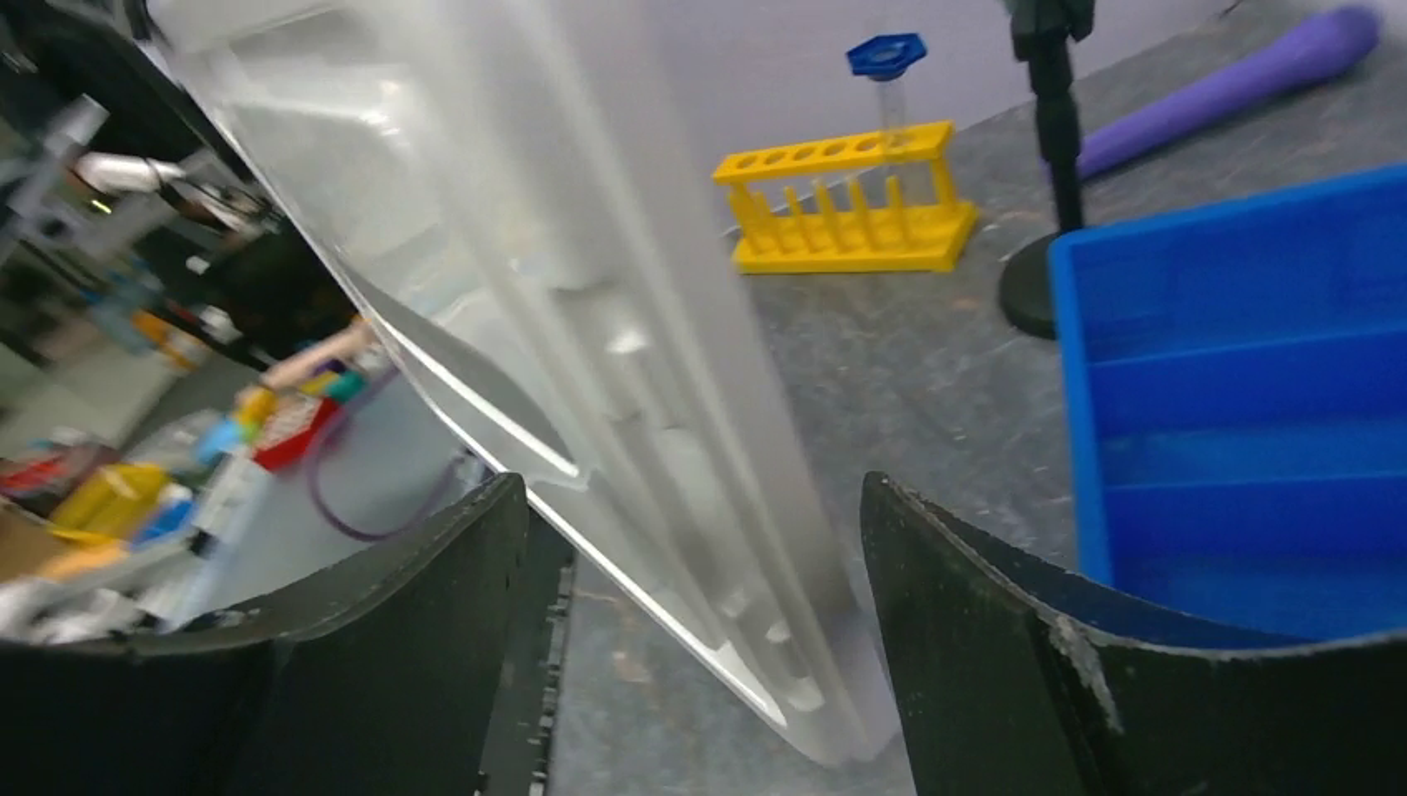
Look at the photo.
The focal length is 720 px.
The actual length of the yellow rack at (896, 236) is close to 8.0 inches.
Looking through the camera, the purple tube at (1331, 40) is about 20.4 inches away.
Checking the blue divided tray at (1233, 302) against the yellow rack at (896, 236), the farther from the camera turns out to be the yellow rack.
